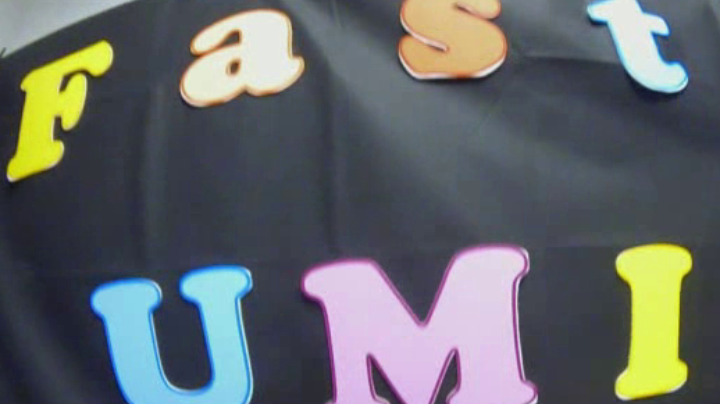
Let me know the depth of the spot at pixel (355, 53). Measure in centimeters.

approximately 79.0 centimeters

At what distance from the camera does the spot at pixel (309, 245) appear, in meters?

approximately 0.734 meters

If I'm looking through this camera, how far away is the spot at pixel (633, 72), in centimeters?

approximately 74.0 centimeters

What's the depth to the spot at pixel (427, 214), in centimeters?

approximately 72.0 centimeters

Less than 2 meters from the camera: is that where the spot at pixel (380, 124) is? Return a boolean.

true

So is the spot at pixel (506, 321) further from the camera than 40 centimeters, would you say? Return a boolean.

true

